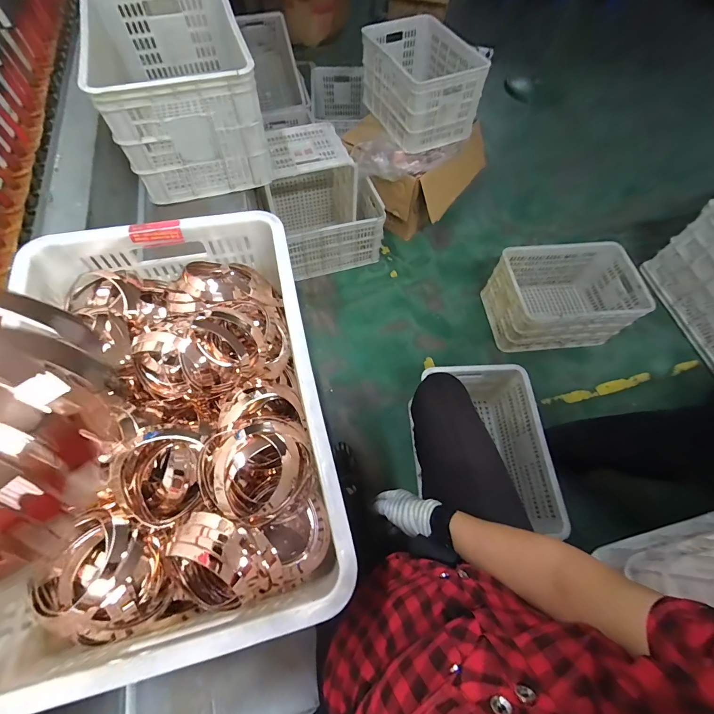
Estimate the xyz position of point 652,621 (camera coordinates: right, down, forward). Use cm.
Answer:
(22.3, 20.0, 26.4)

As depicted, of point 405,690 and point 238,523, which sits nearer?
point 405,690

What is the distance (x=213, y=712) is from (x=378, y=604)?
320mm

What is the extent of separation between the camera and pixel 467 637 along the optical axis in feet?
1.066

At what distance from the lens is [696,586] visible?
411mm

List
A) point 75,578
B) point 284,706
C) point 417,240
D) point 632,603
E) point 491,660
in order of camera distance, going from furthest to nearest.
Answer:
point 417,240 > point 284,706 > point 75,578 > point 632,603 > point 491,660

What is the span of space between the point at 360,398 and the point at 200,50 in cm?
125.4

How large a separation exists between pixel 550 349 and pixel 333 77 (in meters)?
1.953

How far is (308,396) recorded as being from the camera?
1.368ft

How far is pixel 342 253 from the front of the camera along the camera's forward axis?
1.629 m

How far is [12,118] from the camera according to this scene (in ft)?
2.426

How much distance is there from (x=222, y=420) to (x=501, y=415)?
113.4 centimetres

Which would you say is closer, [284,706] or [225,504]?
[225,504]

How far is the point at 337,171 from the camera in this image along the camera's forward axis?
1511 millimetres

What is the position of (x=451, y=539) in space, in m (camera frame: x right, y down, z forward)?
(0.137, 0.264, 0.504)

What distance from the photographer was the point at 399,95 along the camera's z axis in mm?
1431

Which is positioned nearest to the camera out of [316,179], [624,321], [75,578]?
[75,578]

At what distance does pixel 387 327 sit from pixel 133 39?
1279 millimetres

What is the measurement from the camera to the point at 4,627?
34.0 centimetres

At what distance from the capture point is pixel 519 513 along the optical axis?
0.552 m

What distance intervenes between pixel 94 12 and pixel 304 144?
25.22 inches

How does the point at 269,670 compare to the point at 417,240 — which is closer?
the point at 269,670

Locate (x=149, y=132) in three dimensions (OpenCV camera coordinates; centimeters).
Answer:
(-46.8, -50.5, 78.6)
